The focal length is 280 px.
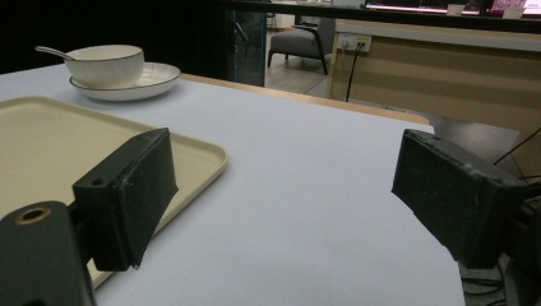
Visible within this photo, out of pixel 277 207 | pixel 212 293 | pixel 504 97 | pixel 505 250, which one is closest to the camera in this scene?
pixel 505 250

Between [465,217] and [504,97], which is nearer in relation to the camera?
[465,217]

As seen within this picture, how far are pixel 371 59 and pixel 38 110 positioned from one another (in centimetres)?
137.4

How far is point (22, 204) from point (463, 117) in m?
1.61

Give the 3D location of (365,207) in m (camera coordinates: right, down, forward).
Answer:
(0.084, 0.048, 0.245)

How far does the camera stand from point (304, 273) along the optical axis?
7.37 inches

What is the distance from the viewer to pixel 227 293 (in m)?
0.17

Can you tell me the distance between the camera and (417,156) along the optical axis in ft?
0.30

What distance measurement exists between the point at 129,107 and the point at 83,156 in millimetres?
157

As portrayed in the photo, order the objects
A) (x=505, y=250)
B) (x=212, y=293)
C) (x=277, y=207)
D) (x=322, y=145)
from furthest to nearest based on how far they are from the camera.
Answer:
1. (x=322, y=145)
2. (x=277, y=207)
3. (x=212, y=293)
4. (x=505, y=250)

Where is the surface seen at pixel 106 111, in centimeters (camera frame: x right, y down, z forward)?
(-25.0, -6.3, 42.2)

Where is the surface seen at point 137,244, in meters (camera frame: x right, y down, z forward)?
(-0.037, 0.025, 0.077)

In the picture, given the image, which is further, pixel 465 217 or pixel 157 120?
pixel 157 120

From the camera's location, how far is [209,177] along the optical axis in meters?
0.26

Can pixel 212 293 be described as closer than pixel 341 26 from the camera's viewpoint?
Yes

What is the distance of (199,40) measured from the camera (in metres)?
1.57

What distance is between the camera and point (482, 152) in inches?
65.93

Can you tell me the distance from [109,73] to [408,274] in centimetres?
45.7

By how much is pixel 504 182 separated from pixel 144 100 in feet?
1.62

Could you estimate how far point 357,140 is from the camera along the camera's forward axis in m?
0.36

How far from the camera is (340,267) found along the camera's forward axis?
0.19 meters

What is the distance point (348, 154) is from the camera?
1.066ft

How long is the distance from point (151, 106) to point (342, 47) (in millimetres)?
1231
